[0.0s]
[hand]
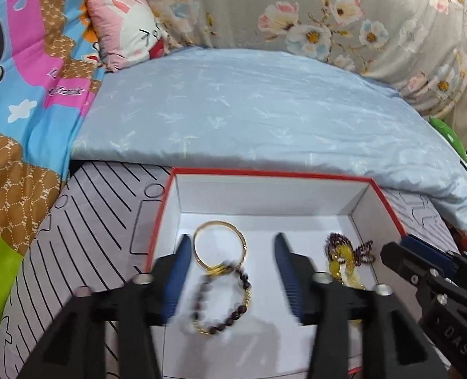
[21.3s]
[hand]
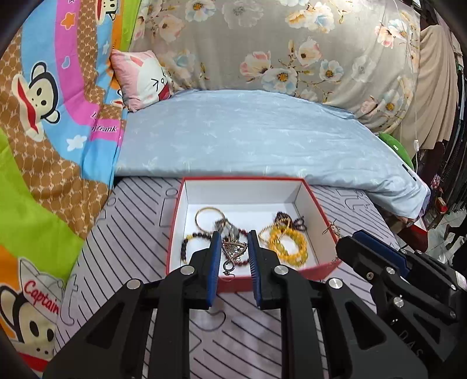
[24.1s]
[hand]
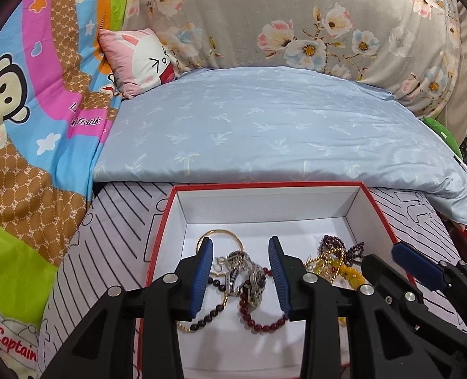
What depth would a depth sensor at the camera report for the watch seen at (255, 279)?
roughly 17.0 cm
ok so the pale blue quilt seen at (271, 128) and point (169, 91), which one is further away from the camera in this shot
point (169, 91)
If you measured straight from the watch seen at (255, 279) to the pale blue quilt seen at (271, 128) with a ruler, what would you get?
roughly 28.7 cm
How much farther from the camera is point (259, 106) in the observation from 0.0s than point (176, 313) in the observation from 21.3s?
33.9 cm
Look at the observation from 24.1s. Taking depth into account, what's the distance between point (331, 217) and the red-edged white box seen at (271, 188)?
roughly 10.8 cm
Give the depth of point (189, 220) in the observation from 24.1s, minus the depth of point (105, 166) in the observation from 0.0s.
-4.0 cm
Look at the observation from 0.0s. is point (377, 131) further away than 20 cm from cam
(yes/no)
yes
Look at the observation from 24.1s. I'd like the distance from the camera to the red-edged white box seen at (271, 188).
roughly 20.7 cm
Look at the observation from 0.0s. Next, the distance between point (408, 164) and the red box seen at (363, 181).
roughly 22.6 cm
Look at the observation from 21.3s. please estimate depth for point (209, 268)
roughly 8.2 cm
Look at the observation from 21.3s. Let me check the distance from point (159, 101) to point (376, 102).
roughly 134.3 cm
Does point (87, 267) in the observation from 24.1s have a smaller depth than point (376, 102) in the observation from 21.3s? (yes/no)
yes
